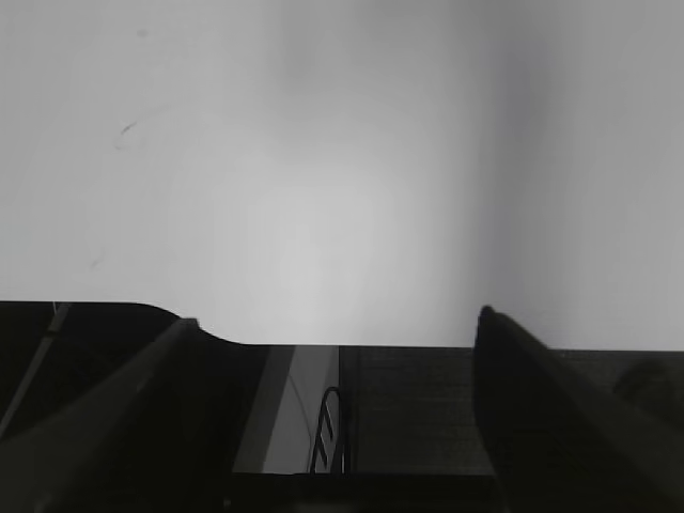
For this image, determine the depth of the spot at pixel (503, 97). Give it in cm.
approx. 23.2 centimetres
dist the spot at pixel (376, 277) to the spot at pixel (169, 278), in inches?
approx. 4.1 inches
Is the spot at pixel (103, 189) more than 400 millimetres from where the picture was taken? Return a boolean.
false
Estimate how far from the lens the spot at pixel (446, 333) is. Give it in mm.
approx. 267 millimetres
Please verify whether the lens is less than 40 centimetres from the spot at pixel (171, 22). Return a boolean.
true
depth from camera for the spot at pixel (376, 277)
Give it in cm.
approx. 25.9 centimetres
